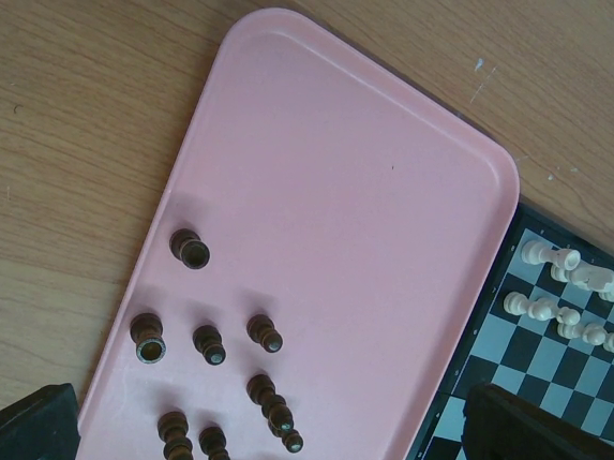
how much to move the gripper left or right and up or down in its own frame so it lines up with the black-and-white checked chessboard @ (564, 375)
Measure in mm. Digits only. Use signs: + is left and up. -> (-237, -155)
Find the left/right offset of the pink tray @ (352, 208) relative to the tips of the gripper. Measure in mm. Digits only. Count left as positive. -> -49
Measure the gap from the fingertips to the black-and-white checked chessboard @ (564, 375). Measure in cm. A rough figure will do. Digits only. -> 34
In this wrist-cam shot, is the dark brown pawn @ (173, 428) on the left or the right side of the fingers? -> left
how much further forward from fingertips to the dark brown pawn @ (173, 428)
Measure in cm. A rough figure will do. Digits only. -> 10
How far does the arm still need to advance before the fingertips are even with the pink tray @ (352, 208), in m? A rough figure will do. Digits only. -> 0.17
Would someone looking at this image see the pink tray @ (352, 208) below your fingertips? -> no
